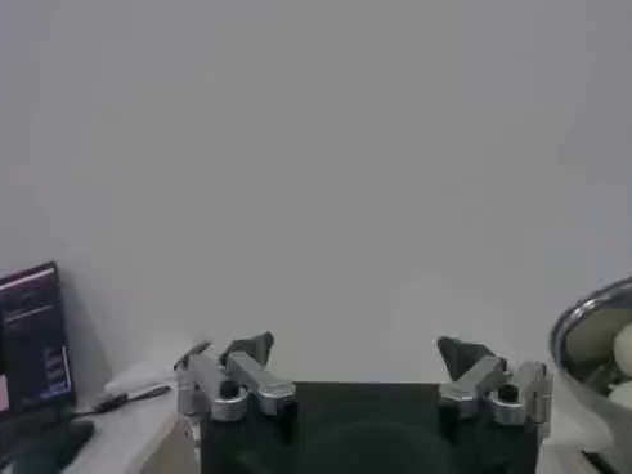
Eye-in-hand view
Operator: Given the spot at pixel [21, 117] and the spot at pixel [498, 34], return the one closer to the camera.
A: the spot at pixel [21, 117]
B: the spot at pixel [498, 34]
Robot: B
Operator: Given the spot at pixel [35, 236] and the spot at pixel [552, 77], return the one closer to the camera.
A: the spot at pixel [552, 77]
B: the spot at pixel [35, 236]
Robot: A
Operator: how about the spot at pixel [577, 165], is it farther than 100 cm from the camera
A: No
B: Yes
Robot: A
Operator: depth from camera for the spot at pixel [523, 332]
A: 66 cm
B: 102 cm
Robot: A
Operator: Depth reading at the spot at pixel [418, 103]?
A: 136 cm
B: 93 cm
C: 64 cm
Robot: C
